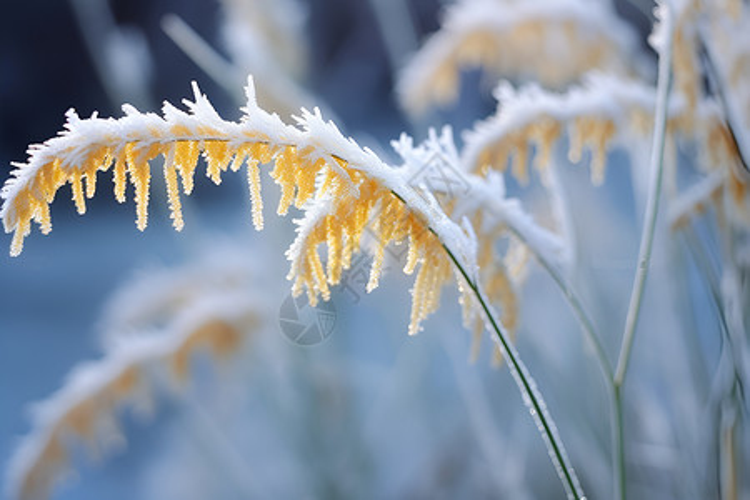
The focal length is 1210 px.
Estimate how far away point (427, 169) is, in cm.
20.6
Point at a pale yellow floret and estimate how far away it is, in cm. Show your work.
Position in the image: (174, 192)
Edges: (170, 150), (179, 230)
Size in the image = sqrt((179 - 170)^2 + (230 - 150)^2) = 81 px
Real size: about 1.2 cm
Depth = focal length * real size / size in the image = 1210 * 1.2 / 81 = 17.9 cm
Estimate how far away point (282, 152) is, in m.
0.174
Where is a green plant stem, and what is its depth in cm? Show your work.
Position in the image: (575, 309)
Edges: (509, 225), (612, 385)
Size in the image = sqrt((612 - 509)^2 + (385 - 225)^2) = 190 px
Real size: about 3.3 cm
Depth = focal length * real size / size in the image = 1210 * 3.3 / 190 = 21.0 cm
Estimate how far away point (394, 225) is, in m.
0.183
